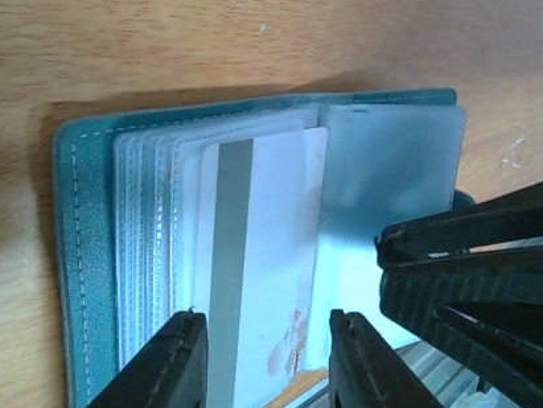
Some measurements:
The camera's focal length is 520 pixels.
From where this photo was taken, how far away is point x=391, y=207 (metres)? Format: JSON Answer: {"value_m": 0.18}
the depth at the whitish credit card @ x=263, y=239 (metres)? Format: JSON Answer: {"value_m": 0.14}
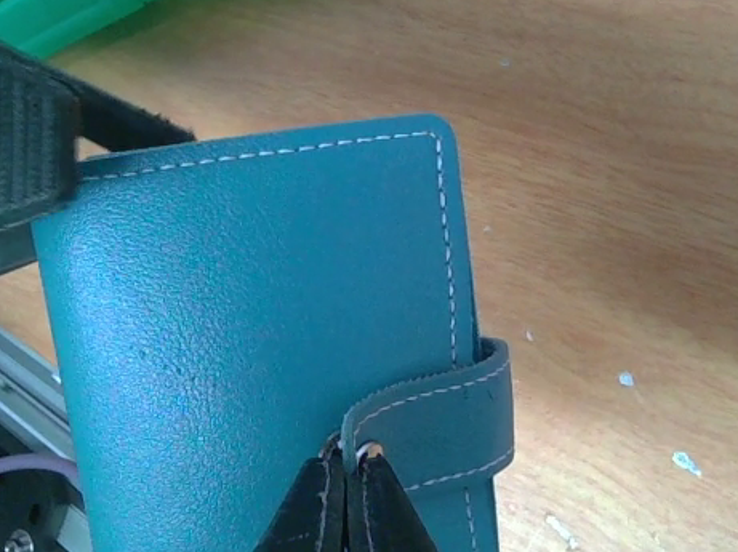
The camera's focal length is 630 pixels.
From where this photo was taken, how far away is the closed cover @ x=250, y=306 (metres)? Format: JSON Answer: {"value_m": 0.09}
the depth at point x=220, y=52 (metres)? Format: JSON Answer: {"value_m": 0.28}
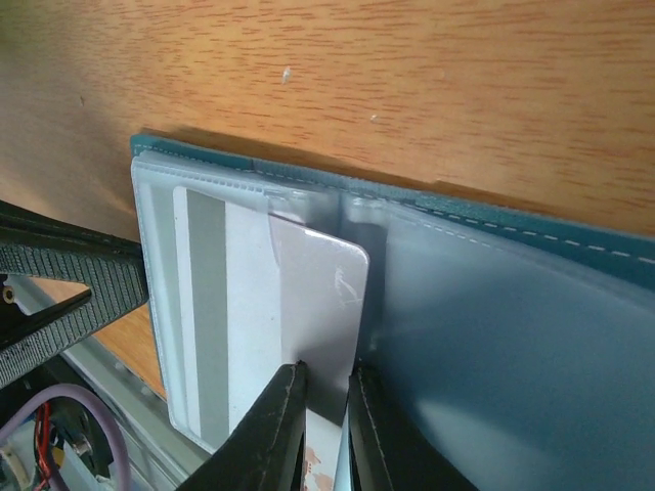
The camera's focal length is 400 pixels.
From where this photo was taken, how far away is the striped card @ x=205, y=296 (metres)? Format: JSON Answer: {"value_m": 0.11}
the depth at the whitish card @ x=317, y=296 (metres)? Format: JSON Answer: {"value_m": 0.08}
